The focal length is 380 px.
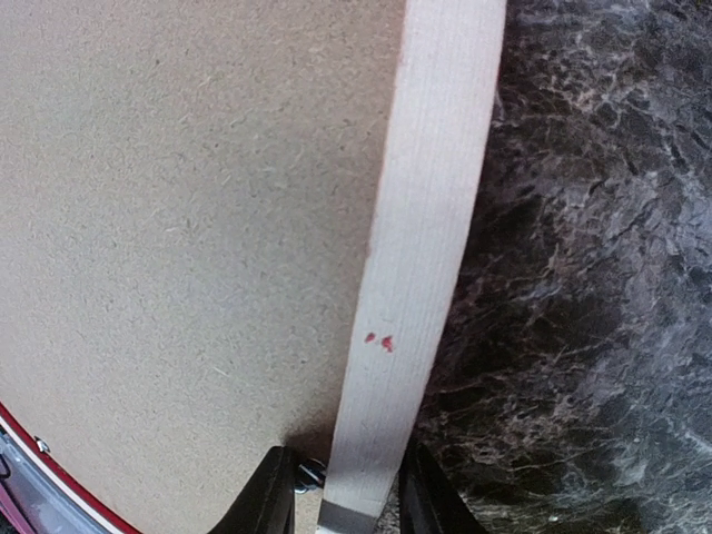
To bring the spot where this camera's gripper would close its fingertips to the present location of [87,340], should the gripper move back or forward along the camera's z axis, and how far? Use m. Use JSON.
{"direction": "forward", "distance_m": 0.020}

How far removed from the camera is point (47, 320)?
0.122m

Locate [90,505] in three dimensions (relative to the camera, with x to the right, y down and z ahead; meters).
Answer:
(-0.159, 0.148, 0.168)

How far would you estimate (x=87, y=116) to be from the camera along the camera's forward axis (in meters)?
0.089

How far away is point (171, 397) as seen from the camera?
105 millimetres

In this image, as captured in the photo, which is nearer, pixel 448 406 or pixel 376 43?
pixel 376 43

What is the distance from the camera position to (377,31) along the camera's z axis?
0.064 metres

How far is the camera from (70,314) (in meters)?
0.114

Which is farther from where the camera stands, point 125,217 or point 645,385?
point 125,217

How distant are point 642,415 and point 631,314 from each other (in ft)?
0.097

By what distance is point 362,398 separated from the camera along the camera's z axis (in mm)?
71

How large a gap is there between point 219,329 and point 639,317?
10.0cm

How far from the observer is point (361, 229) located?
0.245 ft

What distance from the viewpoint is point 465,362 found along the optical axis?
8.2cm

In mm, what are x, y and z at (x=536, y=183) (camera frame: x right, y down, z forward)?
(38, -17, 68)

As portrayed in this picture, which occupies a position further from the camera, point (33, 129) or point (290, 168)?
point (33, 129)

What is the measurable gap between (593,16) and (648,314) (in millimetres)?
64

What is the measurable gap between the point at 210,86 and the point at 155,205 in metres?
0.033

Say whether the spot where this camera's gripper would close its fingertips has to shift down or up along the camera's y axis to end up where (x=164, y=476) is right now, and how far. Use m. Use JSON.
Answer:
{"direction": "down", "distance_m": 0.030}

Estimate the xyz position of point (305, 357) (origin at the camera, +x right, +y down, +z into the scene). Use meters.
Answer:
(-0.009, 0.021, 0.086)

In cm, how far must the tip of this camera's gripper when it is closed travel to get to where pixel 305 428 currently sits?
1.5

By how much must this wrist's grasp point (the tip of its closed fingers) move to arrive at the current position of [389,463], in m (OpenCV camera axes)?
(0.009, -0.010, -0.019)

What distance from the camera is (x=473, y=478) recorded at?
9.0 cm

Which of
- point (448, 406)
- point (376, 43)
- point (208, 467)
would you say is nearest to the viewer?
point (376, 43)

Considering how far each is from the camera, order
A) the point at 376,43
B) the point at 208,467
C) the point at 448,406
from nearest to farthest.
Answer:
the point at 376,43 → the point at 448,406 → the point at 208,467

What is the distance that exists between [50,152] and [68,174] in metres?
0.015

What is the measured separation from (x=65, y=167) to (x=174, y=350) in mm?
70
